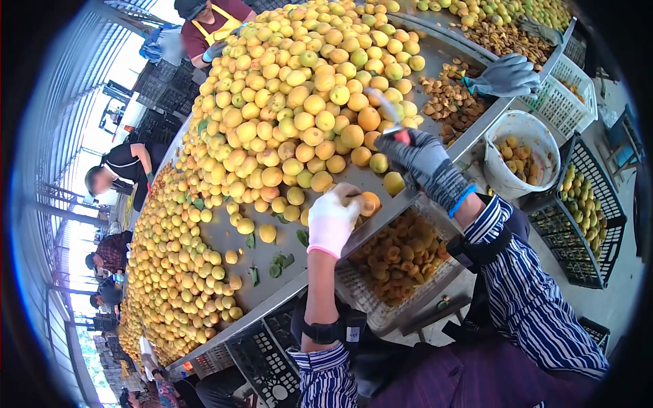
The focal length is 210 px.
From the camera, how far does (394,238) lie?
0.68m

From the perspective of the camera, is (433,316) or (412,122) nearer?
(412,122)

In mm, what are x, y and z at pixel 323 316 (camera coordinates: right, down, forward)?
(-14, 161, 288)

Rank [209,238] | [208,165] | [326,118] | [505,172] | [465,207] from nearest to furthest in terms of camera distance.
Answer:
1. [465,207]
2. [326,118]
3. [505,172]
4. [208,165]
5. [209,238]

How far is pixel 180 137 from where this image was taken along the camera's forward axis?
2.827 feet

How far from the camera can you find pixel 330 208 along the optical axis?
307 millimetres

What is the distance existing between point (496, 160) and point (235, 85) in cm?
77.8

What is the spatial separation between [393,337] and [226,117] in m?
0.94

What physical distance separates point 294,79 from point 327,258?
40.2 centimetres

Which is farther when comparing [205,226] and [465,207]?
[205,226]

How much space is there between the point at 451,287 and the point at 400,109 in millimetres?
654

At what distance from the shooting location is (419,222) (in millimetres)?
661

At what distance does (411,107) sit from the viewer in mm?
399

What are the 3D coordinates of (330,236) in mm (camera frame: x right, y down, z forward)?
(-3, 37, 298)

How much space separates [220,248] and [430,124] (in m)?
0.70

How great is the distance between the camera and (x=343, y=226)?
308mm

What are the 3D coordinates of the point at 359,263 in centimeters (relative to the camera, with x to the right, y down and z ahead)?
(10.2, 20.0, 77.5)

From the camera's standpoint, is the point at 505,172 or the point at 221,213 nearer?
the point at 505,172

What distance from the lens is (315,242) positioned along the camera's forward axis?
0.30 metres

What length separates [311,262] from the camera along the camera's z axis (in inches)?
12.01

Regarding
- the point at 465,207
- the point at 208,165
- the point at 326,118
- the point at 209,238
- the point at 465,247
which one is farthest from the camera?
the point at 209,238

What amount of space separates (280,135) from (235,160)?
0.491 ft

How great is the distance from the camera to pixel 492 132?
1.599ft
